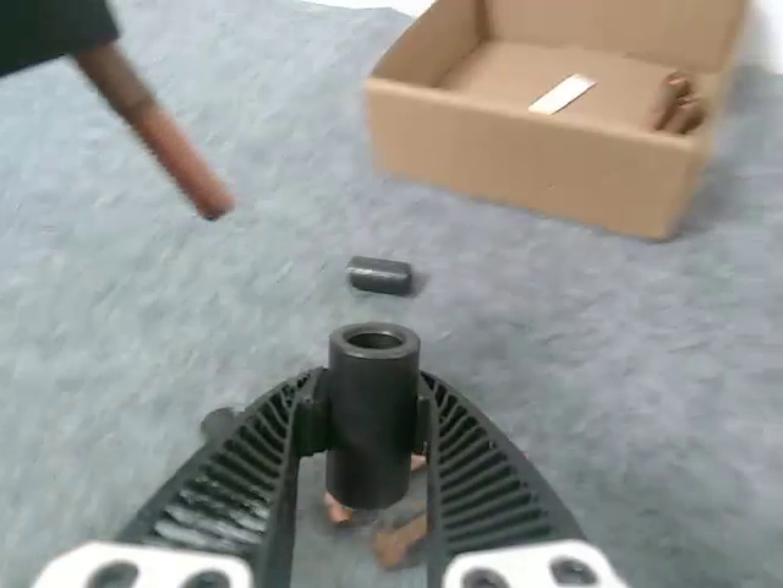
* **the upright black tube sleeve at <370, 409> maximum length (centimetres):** 4.3
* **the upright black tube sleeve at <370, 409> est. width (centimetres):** 2.0
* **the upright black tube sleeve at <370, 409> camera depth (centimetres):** 12.0
